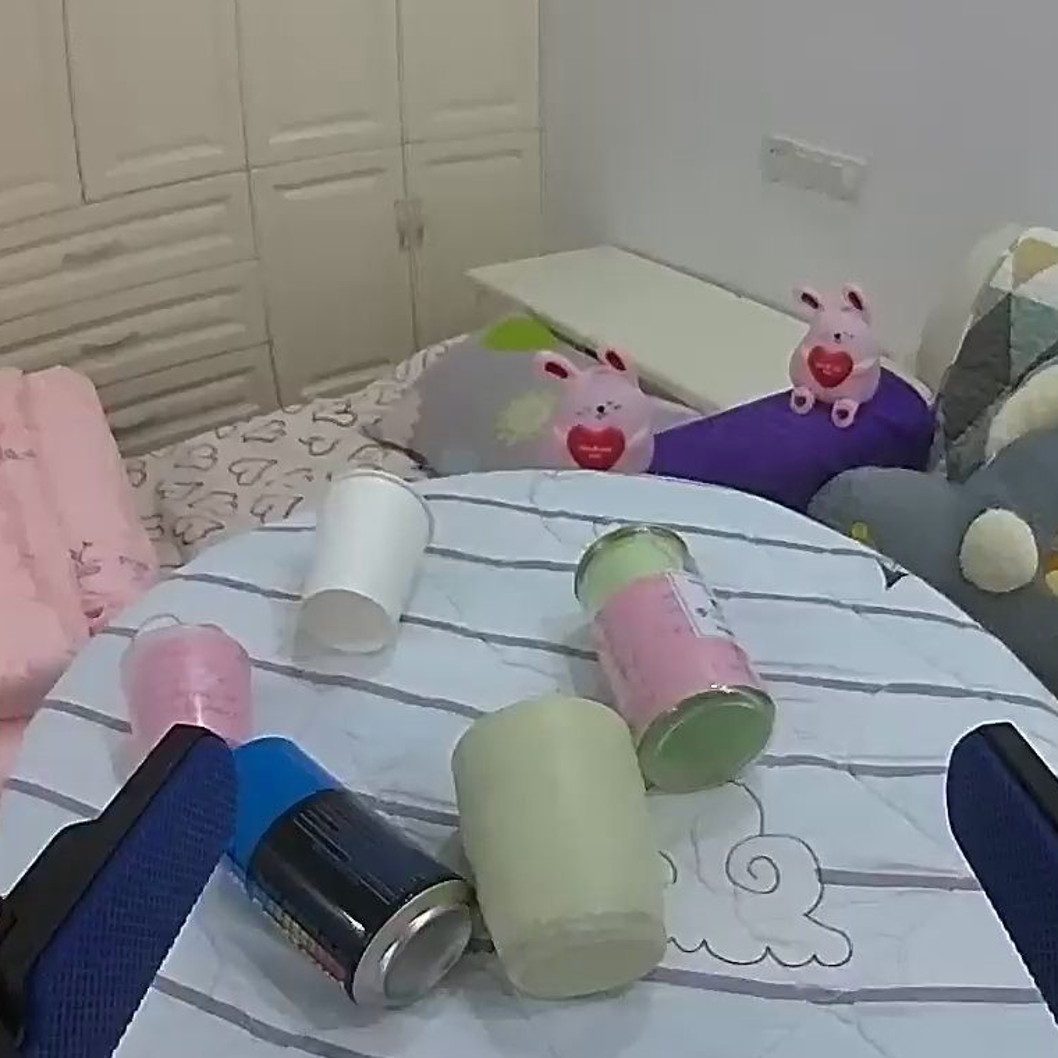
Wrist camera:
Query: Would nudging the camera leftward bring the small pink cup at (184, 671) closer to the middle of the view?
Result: yes
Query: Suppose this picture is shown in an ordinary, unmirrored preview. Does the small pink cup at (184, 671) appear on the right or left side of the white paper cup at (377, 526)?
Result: left
